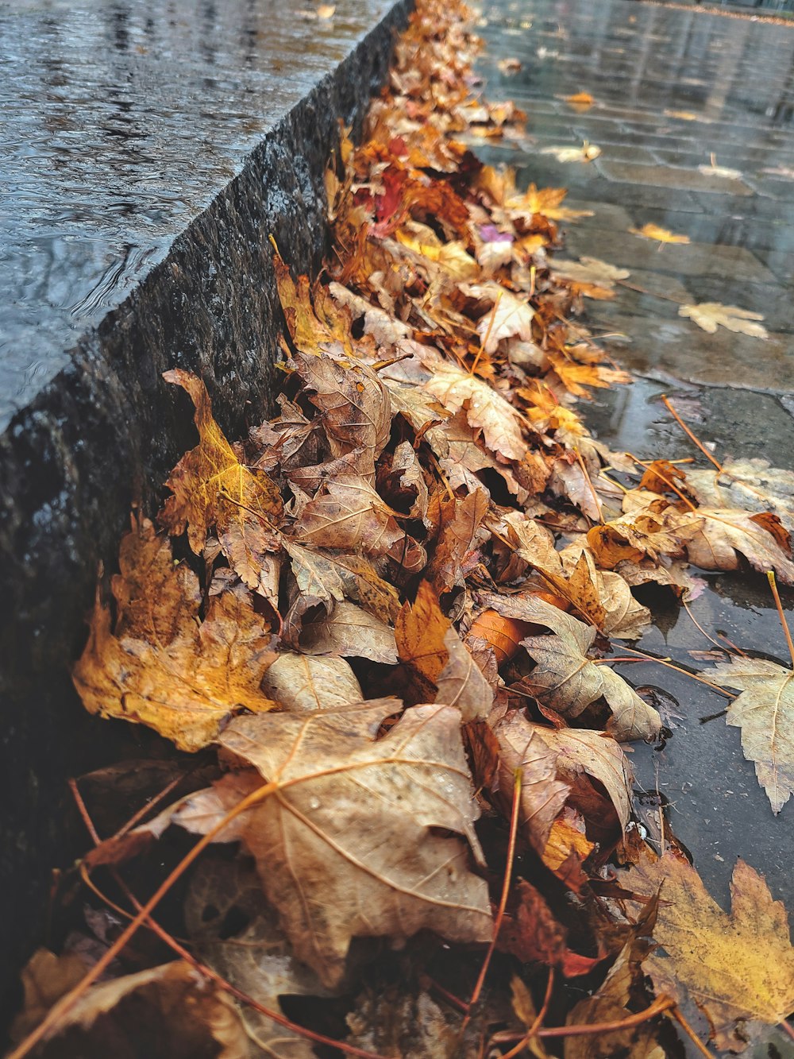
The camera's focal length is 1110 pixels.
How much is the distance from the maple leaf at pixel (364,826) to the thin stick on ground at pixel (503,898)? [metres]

approximately 0.059m

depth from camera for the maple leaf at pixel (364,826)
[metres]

approximately 0.352m

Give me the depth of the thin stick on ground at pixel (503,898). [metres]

approximately 0.372m

